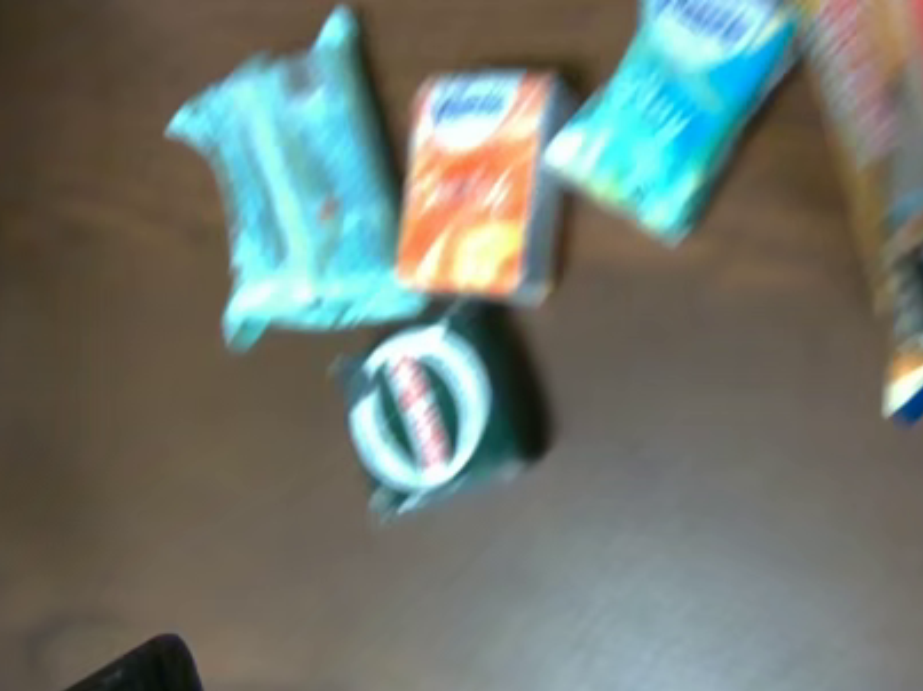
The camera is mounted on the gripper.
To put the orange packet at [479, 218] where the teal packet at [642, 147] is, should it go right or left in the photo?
right
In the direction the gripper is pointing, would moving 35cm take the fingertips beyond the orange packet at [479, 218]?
yes
